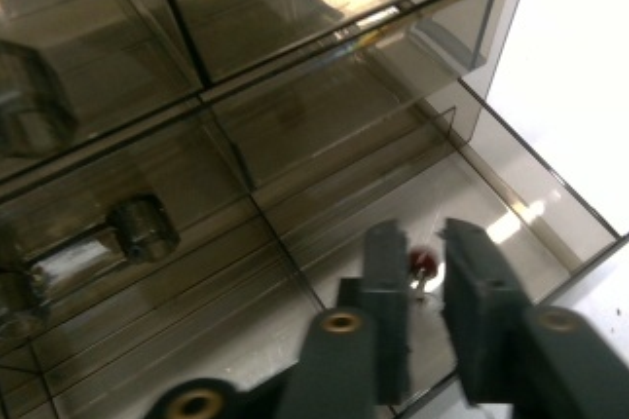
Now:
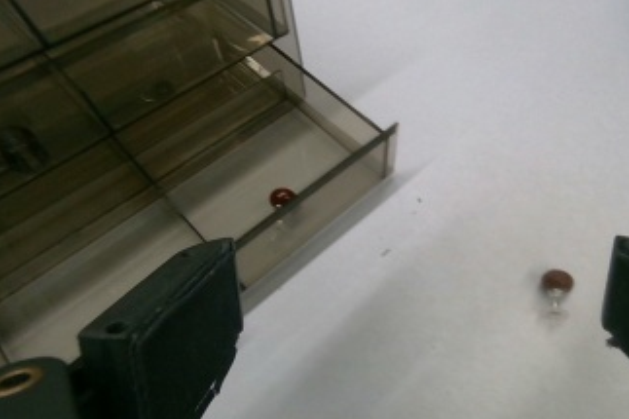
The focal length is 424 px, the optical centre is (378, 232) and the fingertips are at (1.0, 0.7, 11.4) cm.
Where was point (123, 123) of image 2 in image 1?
[266, 179]
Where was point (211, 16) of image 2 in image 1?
[400, 48]
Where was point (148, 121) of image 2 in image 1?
[292, 177]
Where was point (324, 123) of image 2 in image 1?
[491, 178]
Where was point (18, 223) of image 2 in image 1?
[122, 290]
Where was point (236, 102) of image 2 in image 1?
[387, 143]
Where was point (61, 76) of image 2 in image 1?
[212, 125]
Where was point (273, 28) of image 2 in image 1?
[473, 61]
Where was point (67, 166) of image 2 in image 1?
[191, 231]
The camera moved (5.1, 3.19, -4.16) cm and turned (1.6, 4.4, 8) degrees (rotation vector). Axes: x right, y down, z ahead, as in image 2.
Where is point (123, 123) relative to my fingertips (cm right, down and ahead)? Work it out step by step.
Match in image 1: (266, 179)
Lens distortion: small
With the camera's turn undone = (266, 179) rotated by (-1.6, -4.4, -8) degrees = (225, 209)
Disparity in x = 225 − 123 = 102 px
Pixels from centre = 225 − 378 = -153 px
Depth = (focal length × move right − pixels from centre × move ahead) / disparity = (424 × 5.1 − (-153) × (-4.16)) / 102 = (2162.4 − 636.48) / 102 = 1525.92 / 102 = 15.0 cm
Right of the camera = (x − centre x) × depth / focal length = (123 − 378) × 15.0 / 424 = -9.0 cm
Down from the camera = (y − centre y) × depth / focal length = (123 − 232) × 15.0 / 424 = -3.9 cm
From the fingertips = (right, down, depth) − fingertips = (-9.0, -3.9, 15.0) − (1.0, 0.7, 11.4) = (-10.0, -4.6, 3.6) cm
Would closing now pinch that exact spot? no
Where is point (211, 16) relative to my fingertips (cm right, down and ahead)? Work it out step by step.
Match in image 1: (400, 48)
Lens distortion: small
With the camera's turn undone = (400, 48) rotated by (-1.6, -4.4, -8) degrees = (343, 63)
Disparity in x = 343 − 211 = 132 px
Pixels from centre = 343 − 378 = -35 px
Depth = (focal length × move right − pixels from centre × move ahead) / disparity = (424 × 5.1 − (-35) × (-4.16)) / 132 = (2162.4 − 145.6) / 132 = 2016.8 / 132 = 15.3 cm
Right of the camera = (x − centre x) × depth / focal length = (211 − 378) × 15.3 / 424 = -6.0 cm
Down from the camera = (y − centre y) × depth / focal length = (16 − 232) × 15.3 / 424 = -7.8 cm
From the fingertips = (right, down, depth) − fingertips = (-6.0, -7.8, 15.3) − (1.0, 0.7, 11.4) = (-7.0, -8.5, 3.9) cm
Would closing now pinch that exact spot? no
